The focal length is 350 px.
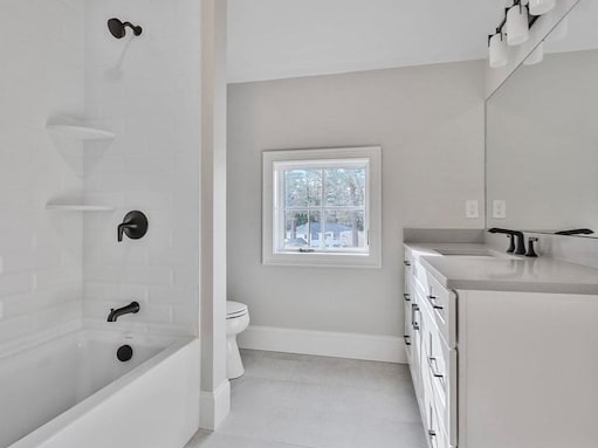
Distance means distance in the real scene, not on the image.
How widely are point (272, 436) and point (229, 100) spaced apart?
252cm

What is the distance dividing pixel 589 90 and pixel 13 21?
244 centimetres

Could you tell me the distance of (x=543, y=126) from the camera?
1736mm

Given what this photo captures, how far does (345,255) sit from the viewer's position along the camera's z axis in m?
2.78

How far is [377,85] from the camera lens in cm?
272

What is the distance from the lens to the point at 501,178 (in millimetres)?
2275

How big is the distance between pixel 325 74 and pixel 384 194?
1.09 metres

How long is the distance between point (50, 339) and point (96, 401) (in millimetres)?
788

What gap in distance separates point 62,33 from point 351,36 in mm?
1724

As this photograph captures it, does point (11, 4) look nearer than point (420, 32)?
Yes

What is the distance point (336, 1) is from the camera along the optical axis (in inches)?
80.3

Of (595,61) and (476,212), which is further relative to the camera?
(476,212)

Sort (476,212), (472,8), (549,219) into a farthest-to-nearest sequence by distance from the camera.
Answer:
(476,212)
(472,8)
(549,219)

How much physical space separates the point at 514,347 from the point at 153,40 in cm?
206

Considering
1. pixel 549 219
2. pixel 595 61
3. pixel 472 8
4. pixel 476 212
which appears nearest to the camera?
pixel 595 61

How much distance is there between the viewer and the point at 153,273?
1815mm

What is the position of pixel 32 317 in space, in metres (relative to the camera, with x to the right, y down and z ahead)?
(-1.24, 0.43, 1.63)

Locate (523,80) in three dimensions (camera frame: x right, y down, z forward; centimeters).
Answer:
(124, -79, 190)

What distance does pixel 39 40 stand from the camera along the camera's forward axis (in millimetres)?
1639

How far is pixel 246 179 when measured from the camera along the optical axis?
2983 mm

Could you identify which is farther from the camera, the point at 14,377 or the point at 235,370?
the point at 235,370

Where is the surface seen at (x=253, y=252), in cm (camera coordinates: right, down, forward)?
(-39, 24, 297)

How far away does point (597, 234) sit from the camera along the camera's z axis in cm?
131
